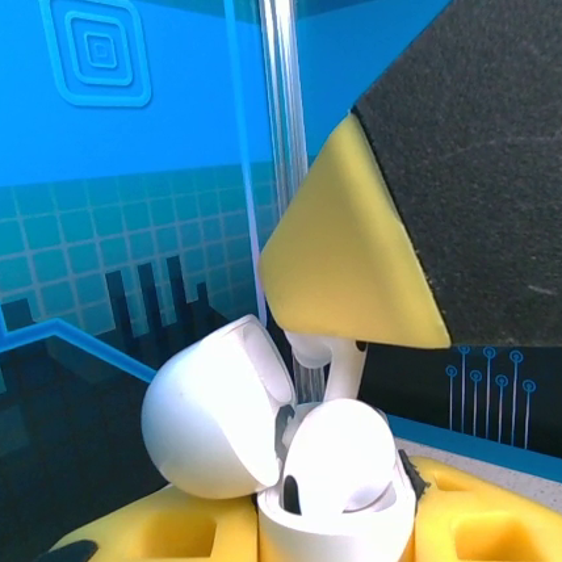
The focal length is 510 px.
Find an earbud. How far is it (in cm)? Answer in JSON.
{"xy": [343, 452], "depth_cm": 7.9}
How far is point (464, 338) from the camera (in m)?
0.067
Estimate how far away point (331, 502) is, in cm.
7.5
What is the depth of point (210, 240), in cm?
70.2
